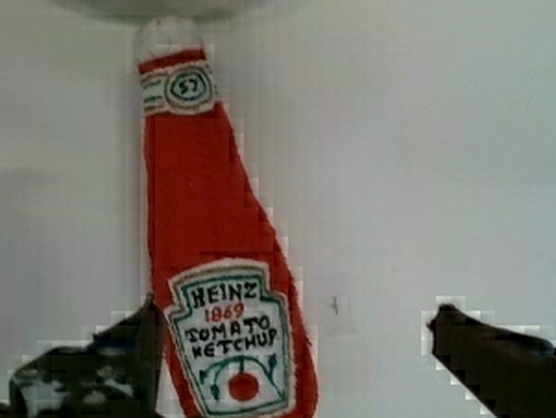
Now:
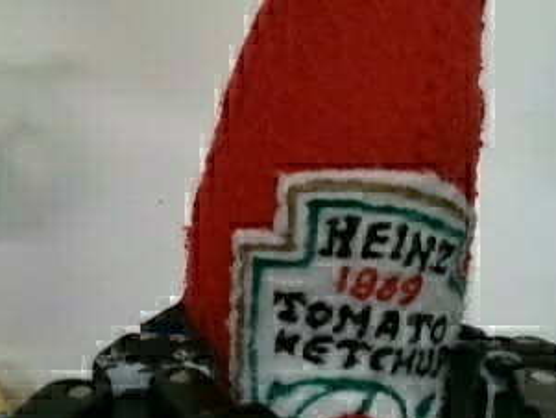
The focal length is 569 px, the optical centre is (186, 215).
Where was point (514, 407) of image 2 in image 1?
on the gripper
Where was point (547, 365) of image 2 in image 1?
on the gripper
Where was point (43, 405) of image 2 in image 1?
on the gripper
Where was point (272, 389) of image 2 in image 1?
moved
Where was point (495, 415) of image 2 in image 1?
on the gripper
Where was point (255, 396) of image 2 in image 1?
moved
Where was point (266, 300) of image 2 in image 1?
moved
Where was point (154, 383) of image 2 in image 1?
on the gripper
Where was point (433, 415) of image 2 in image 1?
moved
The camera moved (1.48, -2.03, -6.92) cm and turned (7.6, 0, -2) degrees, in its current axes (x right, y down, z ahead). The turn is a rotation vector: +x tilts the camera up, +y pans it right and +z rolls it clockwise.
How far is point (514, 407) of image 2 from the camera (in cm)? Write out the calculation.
Same point in image 1: it moves with the camera, so can't triangulate
Depth ~ 10.8 cm
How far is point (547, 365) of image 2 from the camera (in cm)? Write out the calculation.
Same point in image 1: it moves with the camera, so can't triangulate
Depth ~ 11.7 cm
